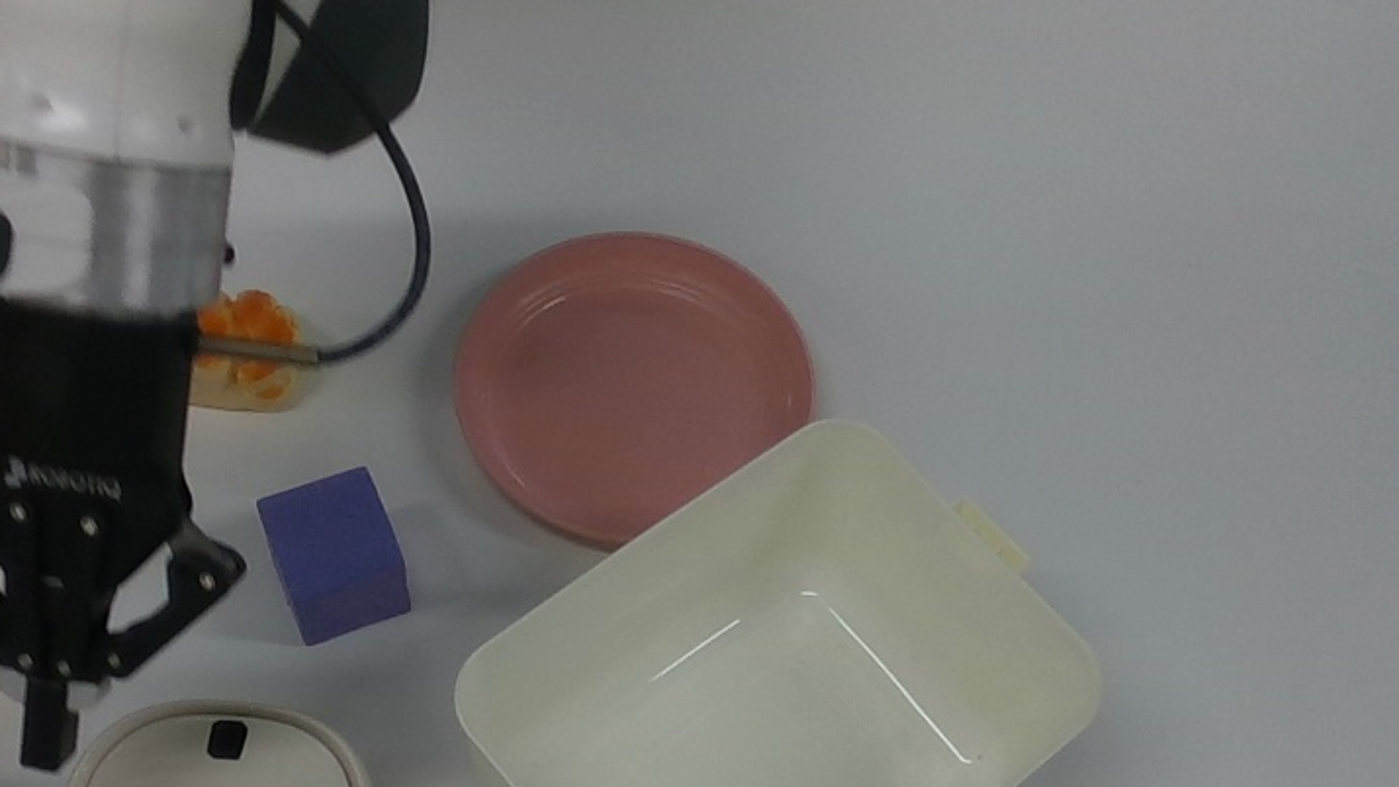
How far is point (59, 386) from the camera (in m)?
0.575
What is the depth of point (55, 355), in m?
0.572
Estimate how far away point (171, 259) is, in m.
0.569
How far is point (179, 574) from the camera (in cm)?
62.3
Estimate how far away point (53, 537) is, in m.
0.618
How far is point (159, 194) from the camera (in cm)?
55.9
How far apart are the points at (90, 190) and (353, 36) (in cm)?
14.1
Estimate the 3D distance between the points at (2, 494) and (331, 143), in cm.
19.5
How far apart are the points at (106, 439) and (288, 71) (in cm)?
16.3
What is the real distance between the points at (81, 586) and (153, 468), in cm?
5.0
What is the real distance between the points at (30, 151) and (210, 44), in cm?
6.7
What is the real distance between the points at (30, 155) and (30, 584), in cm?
15.2
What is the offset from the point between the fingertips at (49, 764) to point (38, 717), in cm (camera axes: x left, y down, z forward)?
-0.1, -1.9, -1.7
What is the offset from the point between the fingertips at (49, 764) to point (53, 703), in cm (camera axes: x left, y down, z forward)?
-0.7, -2.4, -1.9
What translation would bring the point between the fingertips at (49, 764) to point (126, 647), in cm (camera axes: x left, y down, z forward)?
-3.6, -4.5, -2.9
